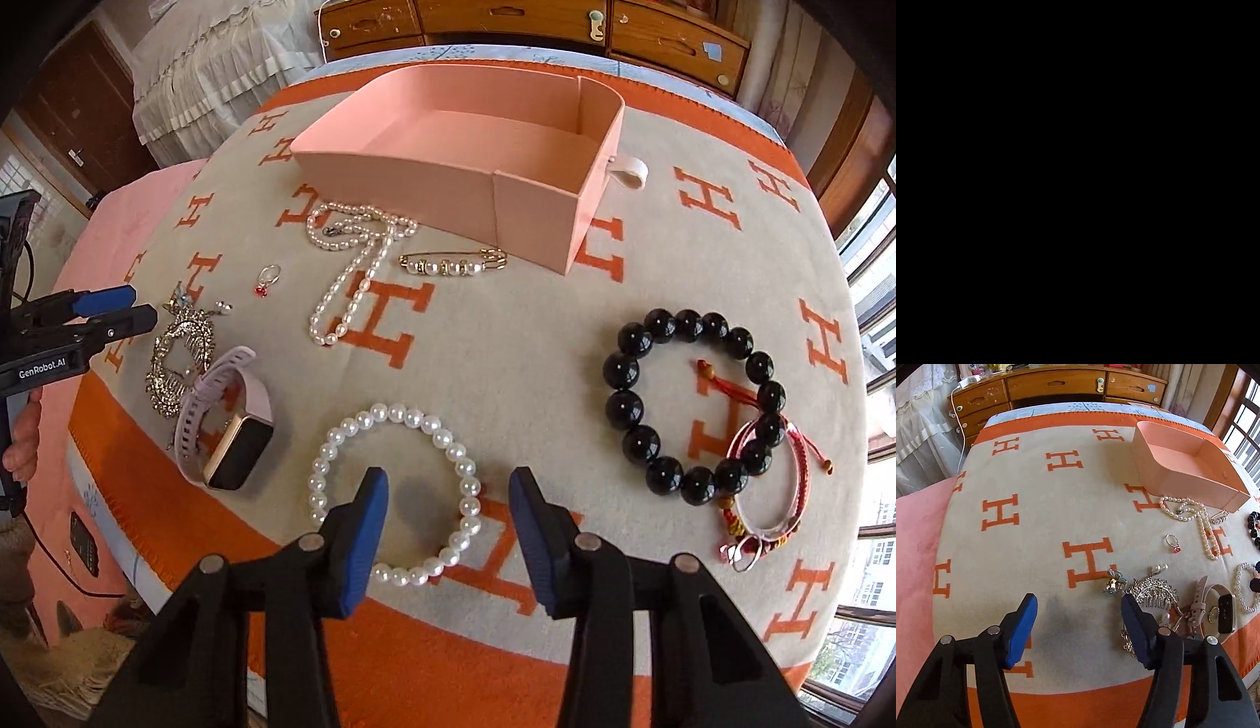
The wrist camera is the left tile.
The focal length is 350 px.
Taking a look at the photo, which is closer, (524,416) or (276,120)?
(524,416)

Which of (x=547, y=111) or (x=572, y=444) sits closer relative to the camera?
(x=572, y=444)

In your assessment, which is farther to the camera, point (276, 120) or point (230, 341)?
point (276, 120)

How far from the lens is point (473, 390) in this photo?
5.52 inches

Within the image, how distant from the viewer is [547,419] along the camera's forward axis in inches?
5.16

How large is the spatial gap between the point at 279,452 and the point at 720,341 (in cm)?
21.1

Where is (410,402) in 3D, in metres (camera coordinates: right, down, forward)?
(-0.016, 0.016, 0.143)

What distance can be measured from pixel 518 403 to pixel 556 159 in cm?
15.7

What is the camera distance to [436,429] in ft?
0.445

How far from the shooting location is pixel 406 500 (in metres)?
0.129

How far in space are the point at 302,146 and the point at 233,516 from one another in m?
0.216

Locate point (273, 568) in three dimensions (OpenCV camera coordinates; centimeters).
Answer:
(-3.9, 4.5, 6.0)

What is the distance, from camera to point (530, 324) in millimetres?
147

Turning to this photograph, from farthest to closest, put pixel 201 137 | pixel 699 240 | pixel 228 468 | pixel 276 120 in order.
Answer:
1. pixel 201 137
2. pixel 276 120
3. pixel 699 240
4. pixel 228 468

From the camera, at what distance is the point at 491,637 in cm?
10.2

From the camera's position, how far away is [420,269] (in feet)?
0.533

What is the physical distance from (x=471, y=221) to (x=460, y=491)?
12.0cm

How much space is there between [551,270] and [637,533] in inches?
4.79

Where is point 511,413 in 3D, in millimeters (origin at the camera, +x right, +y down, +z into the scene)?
(25, 20, 134)

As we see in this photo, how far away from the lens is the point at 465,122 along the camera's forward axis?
0.213 metres

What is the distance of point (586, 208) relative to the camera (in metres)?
0.128

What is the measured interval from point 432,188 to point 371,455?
12.2cm

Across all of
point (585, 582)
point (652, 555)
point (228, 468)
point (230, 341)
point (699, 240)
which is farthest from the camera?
point (230, 341)
